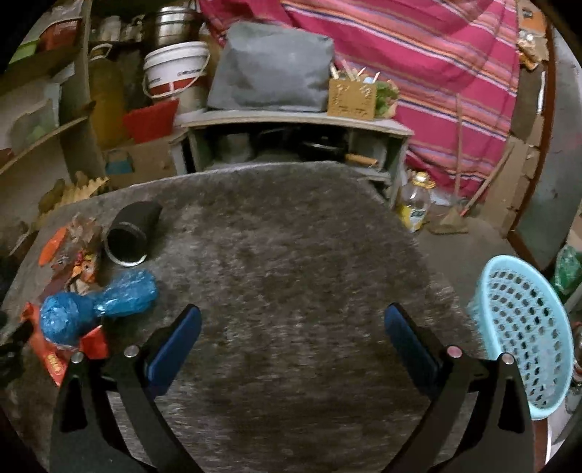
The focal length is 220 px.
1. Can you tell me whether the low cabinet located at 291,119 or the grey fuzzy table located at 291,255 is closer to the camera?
The grey fuzzy table, it seems.
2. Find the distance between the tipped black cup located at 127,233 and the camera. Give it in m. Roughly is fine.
It's 0.20 meters away.
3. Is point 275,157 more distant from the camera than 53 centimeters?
yes
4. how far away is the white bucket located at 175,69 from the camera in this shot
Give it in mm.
Somewhere near 606 millimeters.
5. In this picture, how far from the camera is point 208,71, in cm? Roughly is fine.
Roughly 72 centimeters from the viewpoint.
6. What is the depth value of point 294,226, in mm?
Somewhere near 275 millimeters.
